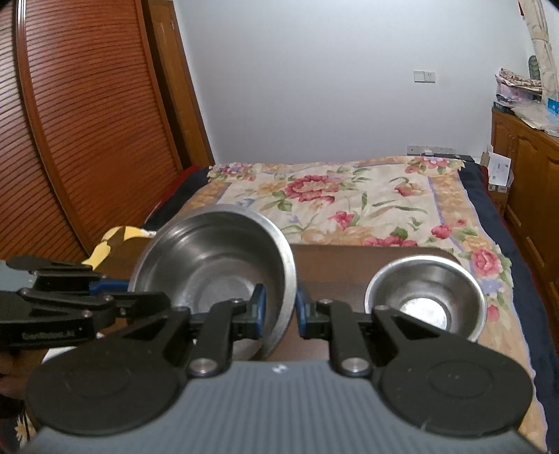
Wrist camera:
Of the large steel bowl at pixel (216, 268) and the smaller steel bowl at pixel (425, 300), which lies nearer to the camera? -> The large steel bowl
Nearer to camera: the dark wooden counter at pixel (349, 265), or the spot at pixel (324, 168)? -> The dark wooden counter at pixel (349, 265)
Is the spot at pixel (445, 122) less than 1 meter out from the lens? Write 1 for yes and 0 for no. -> 0
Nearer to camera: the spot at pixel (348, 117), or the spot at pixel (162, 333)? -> The spot at pixel (162, 333)
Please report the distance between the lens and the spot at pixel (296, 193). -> 1.148 meters
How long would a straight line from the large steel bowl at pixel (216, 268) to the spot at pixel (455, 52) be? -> 2.141 meters
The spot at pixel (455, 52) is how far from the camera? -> 1.230 meters
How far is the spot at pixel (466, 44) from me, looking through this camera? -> 1.143 meters
